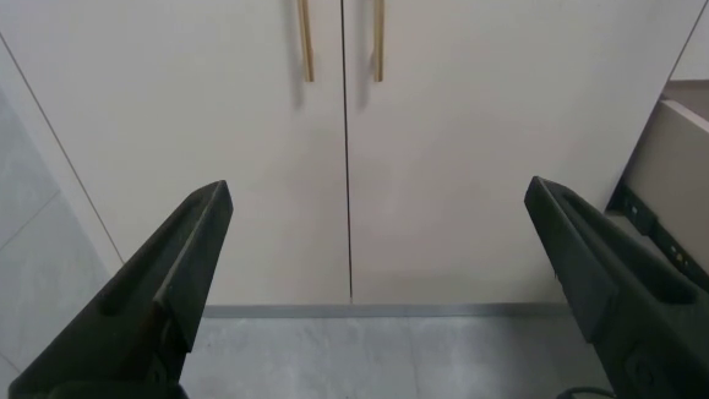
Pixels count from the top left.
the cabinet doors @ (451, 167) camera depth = 56.6 centimeters
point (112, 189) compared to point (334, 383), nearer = point (112, 189)
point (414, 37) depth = 45.8 centimeters
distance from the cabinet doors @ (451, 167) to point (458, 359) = 41.2 centimeters
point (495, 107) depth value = 51.0 centimeters
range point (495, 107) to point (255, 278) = 48.2 centimeters
